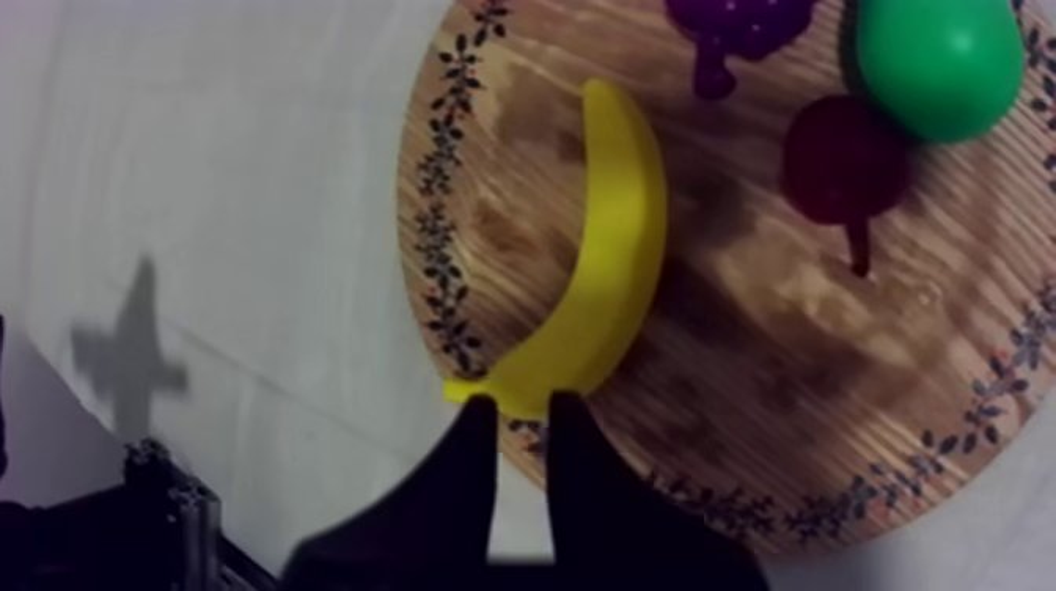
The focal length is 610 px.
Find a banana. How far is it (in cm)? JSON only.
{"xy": [613, 267], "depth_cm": 21.9}
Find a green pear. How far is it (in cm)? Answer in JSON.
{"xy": [940, 57], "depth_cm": 15.1}
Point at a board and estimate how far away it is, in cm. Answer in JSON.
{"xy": [756, 378], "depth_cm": 23.5}
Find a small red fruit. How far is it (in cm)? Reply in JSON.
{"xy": [849, 156], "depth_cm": 17.7}
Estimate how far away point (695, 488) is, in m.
0.241
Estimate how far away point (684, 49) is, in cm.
23.7
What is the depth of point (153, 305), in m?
0.384
